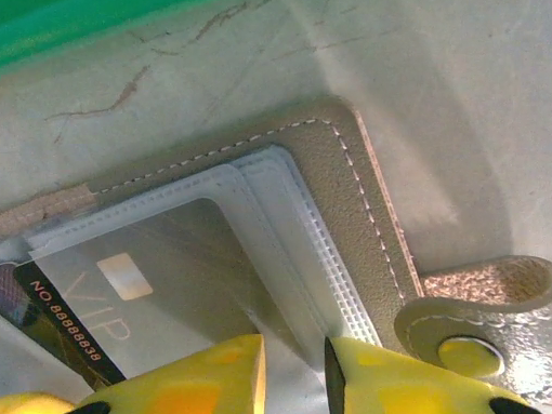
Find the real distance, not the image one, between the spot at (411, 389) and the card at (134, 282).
5.8 cm.
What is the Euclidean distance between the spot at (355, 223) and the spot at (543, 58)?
4.0 cm.
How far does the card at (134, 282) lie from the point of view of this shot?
9.1 cm.
